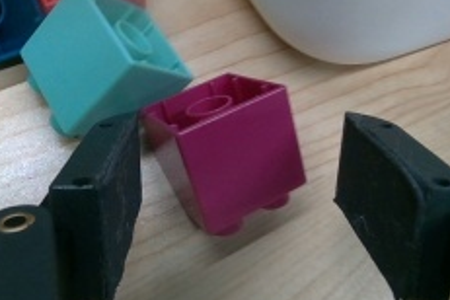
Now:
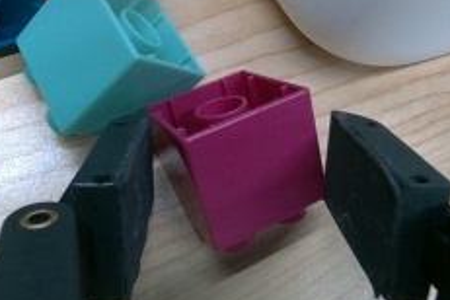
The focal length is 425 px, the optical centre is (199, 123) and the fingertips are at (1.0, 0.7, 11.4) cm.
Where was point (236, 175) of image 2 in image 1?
[224, 164]
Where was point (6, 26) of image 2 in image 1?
[10, 39]
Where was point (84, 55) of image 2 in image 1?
[84, 63]
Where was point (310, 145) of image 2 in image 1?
[290, 137]
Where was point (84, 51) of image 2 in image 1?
[84, 59]
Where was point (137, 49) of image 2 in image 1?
[131, 56]
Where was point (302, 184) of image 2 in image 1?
[285, 172]
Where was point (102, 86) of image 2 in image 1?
[101, 90]
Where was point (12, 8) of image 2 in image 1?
[15, 23]
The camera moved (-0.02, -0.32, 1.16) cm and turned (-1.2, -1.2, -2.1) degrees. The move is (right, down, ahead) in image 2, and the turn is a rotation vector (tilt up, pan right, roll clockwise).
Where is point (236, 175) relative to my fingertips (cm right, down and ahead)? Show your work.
In image 1: (224, 164)
Lens distortion: small
Without the rotation = (224, 164) rotated by (1.2, 1.2, 2.1) degrees = (232, 156)
Shift in y = 156 − 175 = -19 px
Pixels from centre = 156 − 123 = 33 px
Depth = (focal length × move down − pixels from centre × move ahead) ÷ shift = (425 × (-0.32) − 33 × 1.16) ÷ (-19) = (-136 − 38.28) ÷ (-19) = -174.28 ÷ (-19) = 9.2 cm
Right of the camera = (x − centre x) × depth ÷ focal length = (236 − 199) × 9.2 ÷ 425 = 0.8 cm
Down from the camera = (y − centre y) × depth ÷ focal length = (175 − 123) × 9.2 ÷ 425 = 1.1 cm
Offset = (right, down, depth) − fingertips = (0.8, 1.1, 9.2) − (1.0, 0.7, 11.4) = (-0.2, 0.4, -2.2) cm
Between the fingers? yes
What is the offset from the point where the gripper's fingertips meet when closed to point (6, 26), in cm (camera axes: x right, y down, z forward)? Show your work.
In image 1: (10, 39)
Lens distortion: small
Without the rotation = (10, 39) rotated by (1.2, 1.2, 2.1) degrees = (23, 24)
Shift in x = 23 − 6 = 17 px
Pixels from centre = 23 − 199 = -176 px
Depth = (focal length × move right − pixels from centre × move ahead) ÷ shift = (425 × (-0.02) − (-176) × 1.16) ÷ 17 = (-8.5 − (-204.16)) ÷ 17 = 195.66 ÷ 17 = 11.5 cm
Right of the camera = (x − centre x) × depth ÷ focal length = (6 − 199) × 11.5 ÷ 425 = -5.2 cm
Down from the camera = (y − centre y) × depth ÷ focal length = (26 − 123) × 11.5 ÷ 425 = -2.6 cm
Offset = (right, down, depth) − fingertips = (-5.2, -2.6, 11.5) − (1.0, 0.7, 11.4) = (-6.2, -3.3, 0.1) cm
Between the fingers? no
